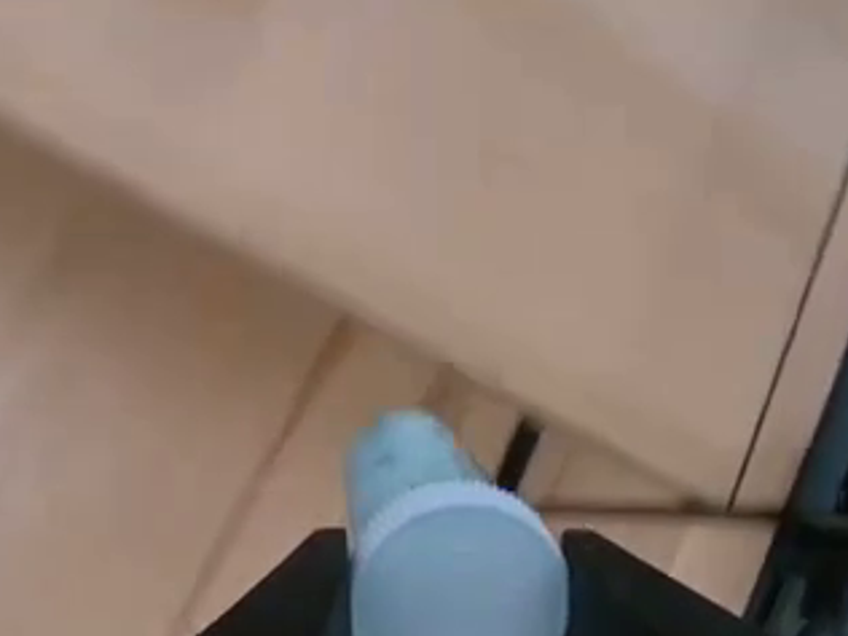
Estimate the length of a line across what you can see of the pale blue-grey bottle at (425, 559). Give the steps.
True size ~ 2.3 cm
Endpoints: (350, 559), (562, 559)
Size in pixels = 562 - 350 = 212 px
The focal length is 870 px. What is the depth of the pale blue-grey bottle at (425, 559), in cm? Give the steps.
Distance from the camera = focal length * true size / size in pixels = 870 * 2.3 / 212 = 9.4 cm
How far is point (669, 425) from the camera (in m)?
0.22
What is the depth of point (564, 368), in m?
0.21
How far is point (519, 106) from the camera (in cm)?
21.8
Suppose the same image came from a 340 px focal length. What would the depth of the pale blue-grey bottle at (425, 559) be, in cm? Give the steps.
Distance from the camera = focal length * true size / size in pixels = 340 * 2.3 / 212 = 3.7 cm
